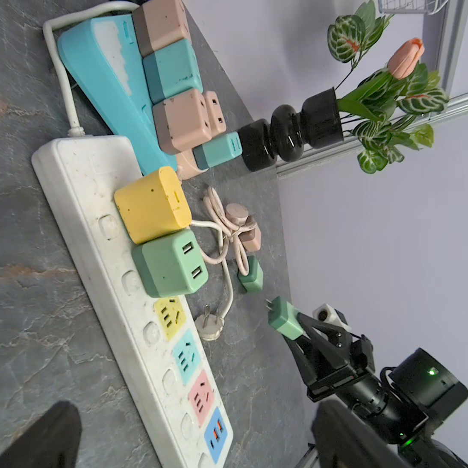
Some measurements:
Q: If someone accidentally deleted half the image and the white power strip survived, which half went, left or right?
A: right
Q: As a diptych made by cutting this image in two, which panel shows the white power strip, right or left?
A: left
